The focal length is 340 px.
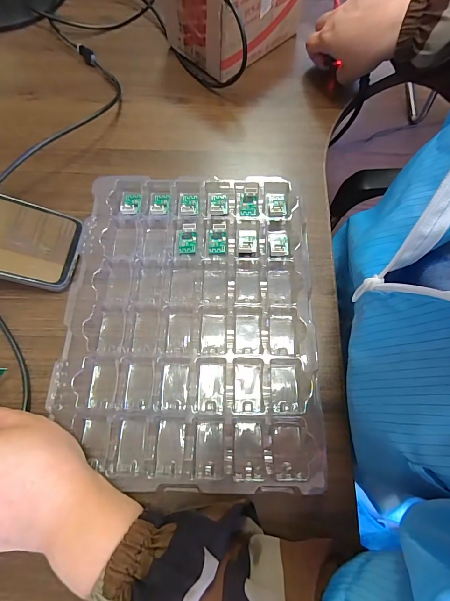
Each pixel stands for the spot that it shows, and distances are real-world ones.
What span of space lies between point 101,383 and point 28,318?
95mm

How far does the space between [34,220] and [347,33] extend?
36.5 cm

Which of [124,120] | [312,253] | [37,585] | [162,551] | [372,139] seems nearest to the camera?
[162,551]

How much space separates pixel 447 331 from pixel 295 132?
0.29 metres

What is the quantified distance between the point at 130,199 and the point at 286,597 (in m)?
0.34

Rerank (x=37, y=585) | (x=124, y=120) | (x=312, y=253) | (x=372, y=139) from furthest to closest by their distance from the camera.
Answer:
(x=372, y=139) > (x=124, y=120) > (x=312, y=253) > (x=37, y=585)

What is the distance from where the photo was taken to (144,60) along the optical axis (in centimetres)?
43.8

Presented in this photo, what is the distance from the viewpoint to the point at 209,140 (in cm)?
38.8

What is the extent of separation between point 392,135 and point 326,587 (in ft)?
4.98

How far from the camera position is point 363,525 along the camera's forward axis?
37.8 cm

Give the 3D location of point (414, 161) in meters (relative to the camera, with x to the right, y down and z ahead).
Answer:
(0.147, -0.107, 0.262)

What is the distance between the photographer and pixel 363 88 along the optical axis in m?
0.41

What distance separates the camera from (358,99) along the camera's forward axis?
0.42 m

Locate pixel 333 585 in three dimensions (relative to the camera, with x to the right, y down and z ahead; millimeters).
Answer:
(61, 159, 189)

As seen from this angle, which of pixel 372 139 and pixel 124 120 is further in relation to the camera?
pixel 372 139

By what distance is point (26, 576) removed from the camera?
9.10 inches

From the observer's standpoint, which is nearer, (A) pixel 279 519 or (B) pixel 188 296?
(A) pixel 279 519

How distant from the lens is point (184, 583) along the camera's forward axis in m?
0.17

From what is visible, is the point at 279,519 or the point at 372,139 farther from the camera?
the point at 372,139

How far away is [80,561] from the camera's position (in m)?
0.19

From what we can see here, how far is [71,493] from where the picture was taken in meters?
0.20

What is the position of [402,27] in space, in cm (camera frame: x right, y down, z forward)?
(16.4, -25.2, 31.3)

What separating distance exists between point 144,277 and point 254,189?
141mm
